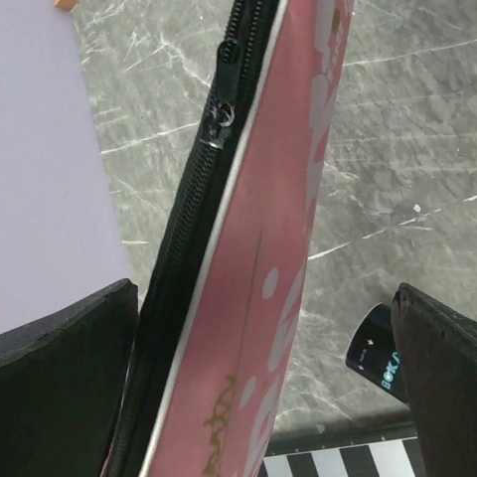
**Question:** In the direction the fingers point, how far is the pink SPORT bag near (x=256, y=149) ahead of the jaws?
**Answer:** around 0.8 inches

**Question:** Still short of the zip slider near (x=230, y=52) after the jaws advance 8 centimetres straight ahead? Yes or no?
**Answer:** no

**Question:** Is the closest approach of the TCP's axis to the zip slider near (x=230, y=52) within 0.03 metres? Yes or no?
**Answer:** no

